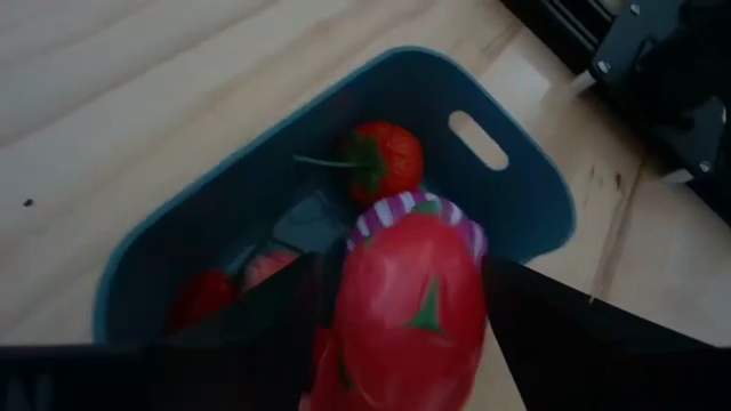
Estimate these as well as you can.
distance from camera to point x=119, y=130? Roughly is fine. Approx. 15 cm.
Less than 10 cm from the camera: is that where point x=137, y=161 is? No.
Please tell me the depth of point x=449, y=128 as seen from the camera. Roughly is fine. Approx. 17 cm.
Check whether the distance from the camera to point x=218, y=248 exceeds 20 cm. No.
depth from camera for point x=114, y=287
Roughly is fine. Approx. 8 cm.
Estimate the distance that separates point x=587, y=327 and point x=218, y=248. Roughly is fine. Approx. 12 cm.
